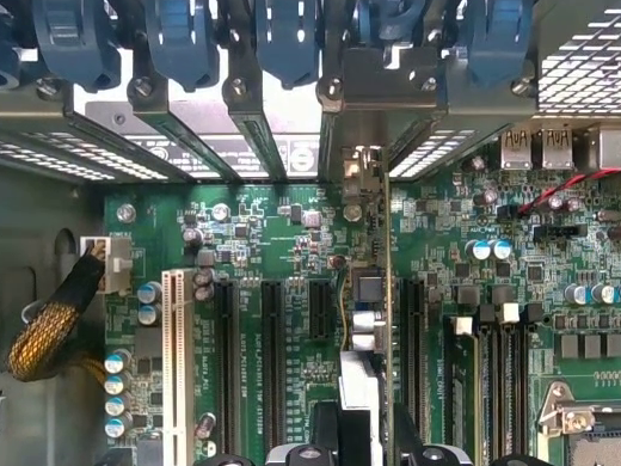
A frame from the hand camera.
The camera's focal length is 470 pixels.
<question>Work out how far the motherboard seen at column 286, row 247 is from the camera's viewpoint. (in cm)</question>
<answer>20.9 cm.</answer>
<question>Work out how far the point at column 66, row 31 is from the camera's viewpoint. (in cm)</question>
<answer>8.7 cm.</answer>
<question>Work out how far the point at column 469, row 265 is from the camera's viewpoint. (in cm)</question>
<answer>20.8 cm.</answer>
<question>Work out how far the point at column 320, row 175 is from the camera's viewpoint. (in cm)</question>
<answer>19.5 cm.</answer>
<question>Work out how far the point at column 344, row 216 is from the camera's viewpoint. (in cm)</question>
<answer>20.9 cm.</answer>
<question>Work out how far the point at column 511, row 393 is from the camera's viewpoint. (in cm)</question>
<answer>20.5 cm.</answer>
